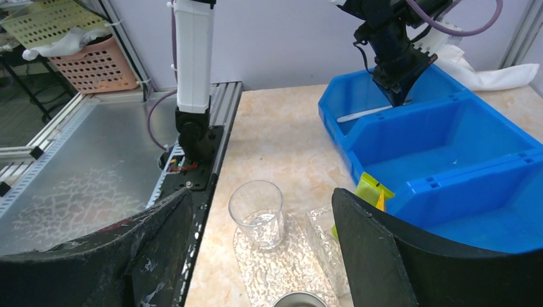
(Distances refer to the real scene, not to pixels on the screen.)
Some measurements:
* **direct distance the point at x=522, y=237–the point at x=150, y=217:** 53 centimeters
* **the point at x=401, y=197 z distance from camera:** 39 centimeters
* **the point at x=150, y=217 z distance from camera:** 10 centimeters
* **distance camera to the point at x=301, y=29:** 72 centimeters
* **more distant: the point at x=12, y=108 or the point at x=476, y=241:** the point at x=12, y=108
* **the point at x=522, y=237 camera depth:** 41 centimeters
* **depth at the point at x=405, y=136:** 51 centimeters
